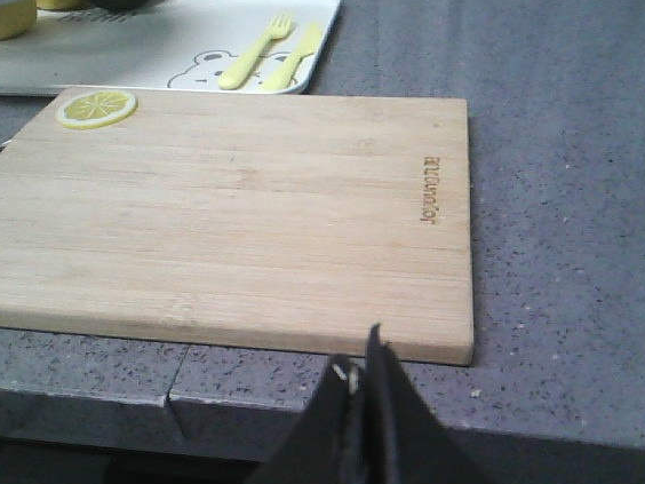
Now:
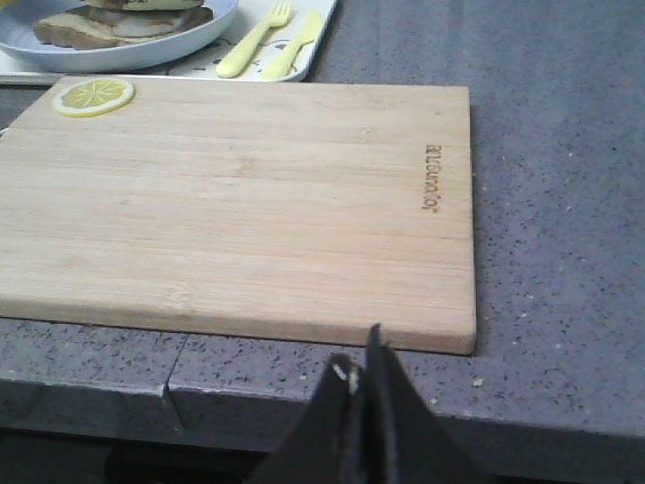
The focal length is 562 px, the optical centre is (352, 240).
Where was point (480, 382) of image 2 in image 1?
[478, 393]
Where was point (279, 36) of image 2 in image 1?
[280, 48]
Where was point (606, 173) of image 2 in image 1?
[603, 184]
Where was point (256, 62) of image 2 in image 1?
[257, 74]
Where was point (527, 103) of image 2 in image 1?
[525, 115]
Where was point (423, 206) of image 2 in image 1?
[422, 217]
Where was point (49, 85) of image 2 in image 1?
[53, 96]
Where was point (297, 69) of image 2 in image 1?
[298, 81]
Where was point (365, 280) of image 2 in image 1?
[364, 291]
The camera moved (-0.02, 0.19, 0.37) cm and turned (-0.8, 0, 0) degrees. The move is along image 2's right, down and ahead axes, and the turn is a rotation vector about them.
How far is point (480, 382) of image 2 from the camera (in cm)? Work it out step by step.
In image 1: (478, 393)
Lens distortion: small
Without the rotation = (478, 393) rotated by (0.8, 0, 0) degrees = (478, 385)
Shift in y = 385 - 382 = 3 px, too small to triangulate
Depth by eye: about 25.5 cm
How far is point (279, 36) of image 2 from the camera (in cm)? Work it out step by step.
In image 1: (280, 48)
Lens distortion: small
Without the rotation = (280, 48) rotated by (0.8, 0, 0) degrees = (280, 39)
Shift in y = 39 - 36 = 3 px, too small to triangulate
Depth by eye: about 54.9 cm
